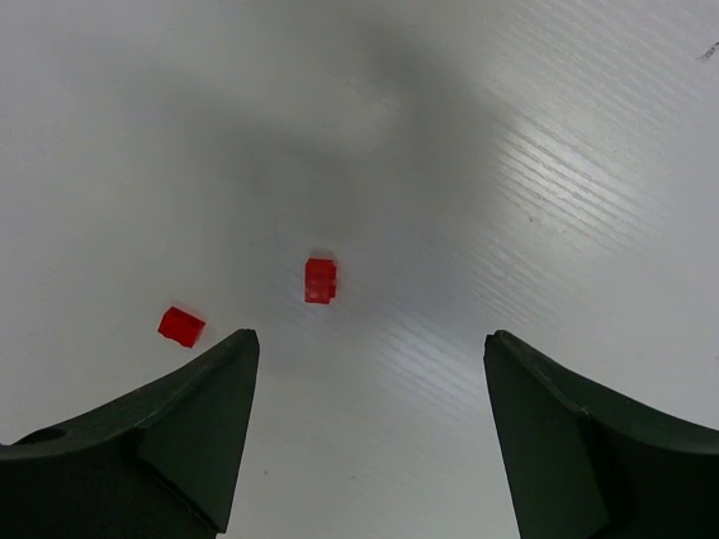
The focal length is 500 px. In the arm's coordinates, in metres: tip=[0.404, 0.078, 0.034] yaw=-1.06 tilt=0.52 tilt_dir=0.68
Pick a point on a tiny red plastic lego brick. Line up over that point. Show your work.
Tiny red plastic lego brick: pixel (180, 325)
Going straight down, the gripper lands at: (383, 280)
Offset right in the image ≈ -0.083 m
Offset up in the image ≈ -0.022 m
Image right, in the arm's axes = (cos(yaw), sin(yaw)) = (cos(-1.06), sin(-1.06)) = (0.489, -0.872)
Image up, in the arm's axes = (-sin(yaw), cos(yaw)) = (0.872, 0.489)
Move = offset right × image right + offset up × image up = -0.083 × (0.489, -0.872) + (-0.022) × (0.872, 0.489) = (-0.060, 0.062) m
Goal = tip + move = (0.404, 0.078) + (-0.060, 0.062) = (0.344, 0.140) m
Distance to move = √((-0.060)² + 0.062²) = 0.086 m
Lined up to begin with (within 0.02 m)? 0.086 ≥ 0.02, so no
